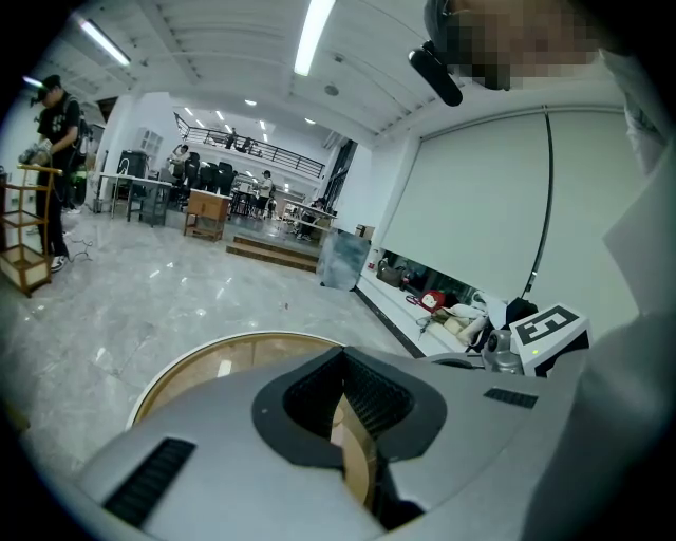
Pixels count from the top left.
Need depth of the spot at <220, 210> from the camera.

Roughly 204.1 centimetres.

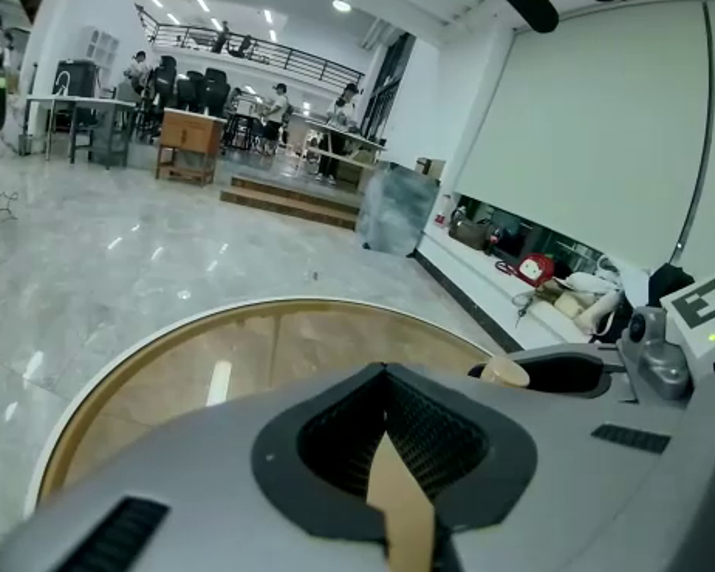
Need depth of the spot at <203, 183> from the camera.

Roughly 221.8 centimetres.

